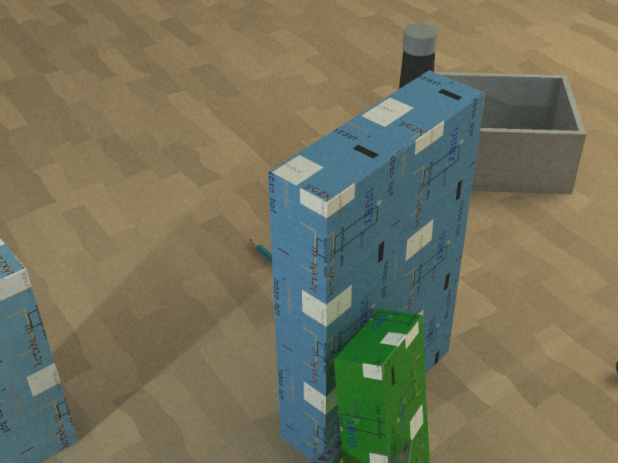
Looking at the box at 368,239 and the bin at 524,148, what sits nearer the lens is the box.
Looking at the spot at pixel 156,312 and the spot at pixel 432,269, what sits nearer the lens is the spot at pixel 432,269.
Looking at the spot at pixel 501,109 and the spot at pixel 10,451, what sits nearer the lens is the spot at pixel 10,451.
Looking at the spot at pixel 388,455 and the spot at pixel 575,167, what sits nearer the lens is the spot at pixel 388,455.
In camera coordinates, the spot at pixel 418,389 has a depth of 67 centimeters.
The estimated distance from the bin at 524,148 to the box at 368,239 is 46 centimeters.
